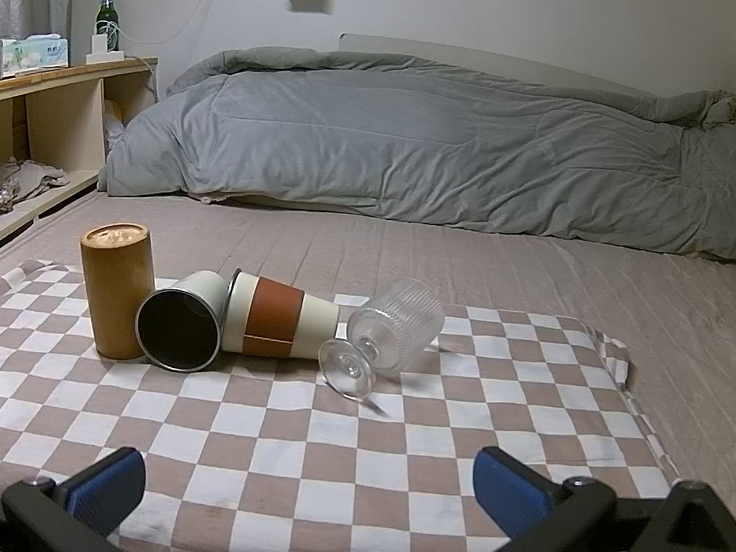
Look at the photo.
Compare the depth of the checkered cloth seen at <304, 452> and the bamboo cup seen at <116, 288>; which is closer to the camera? The checkered cloth
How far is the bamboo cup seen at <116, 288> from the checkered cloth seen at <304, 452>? 231 millimeters
